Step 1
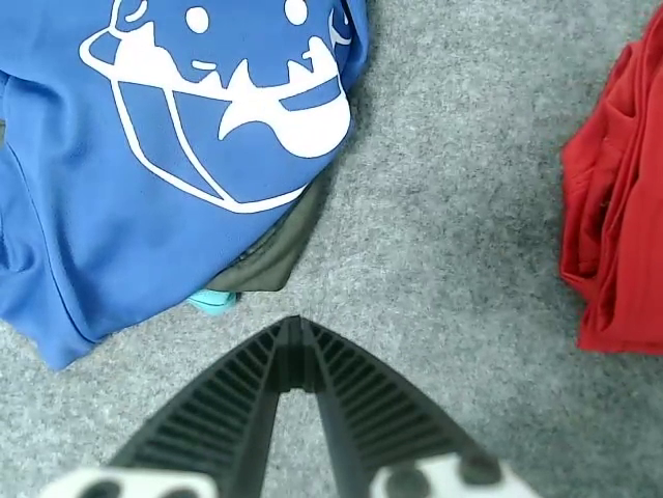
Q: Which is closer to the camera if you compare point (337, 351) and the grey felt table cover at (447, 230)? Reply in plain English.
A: Looking at point (337, 351) and the grey felt table cover at (447, 230), what sits nearer the lens is point (337, 351).
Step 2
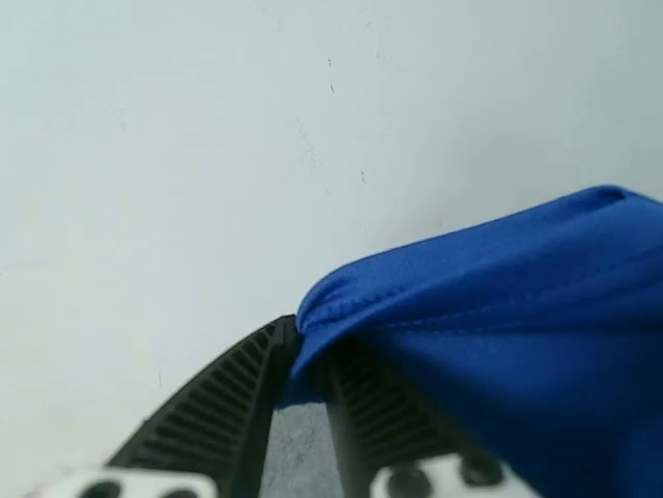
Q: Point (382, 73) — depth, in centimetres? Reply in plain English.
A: Point (382, 73) is at a depth of 24.8 centimeters.
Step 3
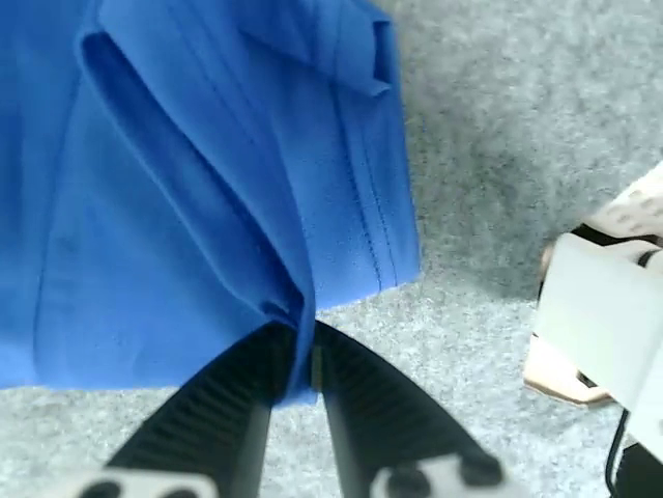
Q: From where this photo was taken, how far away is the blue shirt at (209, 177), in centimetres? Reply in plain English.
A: The depth of the blue shirt at (209, 177) is 12.7 centimeters.
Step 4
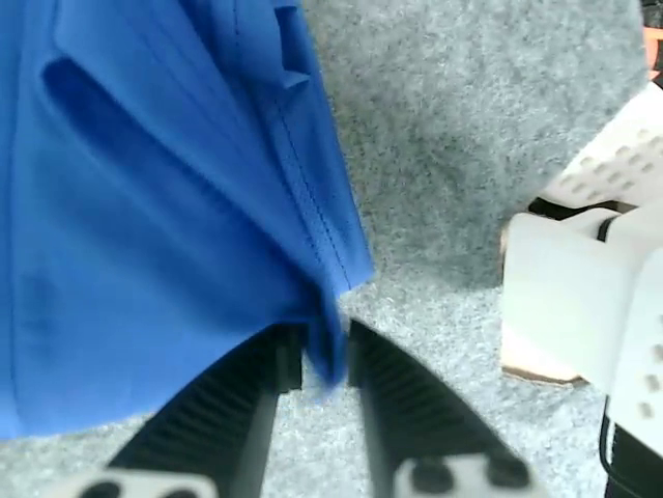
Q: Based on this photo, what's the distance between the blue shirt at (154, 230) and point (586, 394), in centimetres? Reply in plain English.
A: Measured in 3D, the distance from the blue shirt at (154, 230) to point (586, 394) is 23.1 centimeters.
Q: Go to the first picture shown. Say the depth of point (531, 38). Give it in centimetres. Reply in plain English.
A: From the lens, point (531, 38) is about 24.3 centimeters away.
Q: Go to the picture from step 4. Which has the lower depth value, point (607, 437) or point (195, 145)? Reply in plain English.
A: From the camera's viewpoint, the closer of point (607, 437) and point (195, 145) is point (195, 145).
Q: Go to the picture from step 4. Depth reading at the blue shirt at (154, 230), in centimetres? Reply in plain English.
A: The depth of the blue shirt at (154, 230) is 12.8 centimeters.
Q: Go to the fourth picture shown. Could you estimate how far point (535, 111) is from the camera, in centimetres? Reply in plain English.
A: Point (535, 111) has a depth from the camera of 16.0 centimeters.
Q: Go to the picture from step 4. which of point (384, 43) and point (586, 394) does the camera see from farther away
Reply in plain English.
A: Comparing point (586, 394) and point (384, 43), the more distant object is point (586, 394).
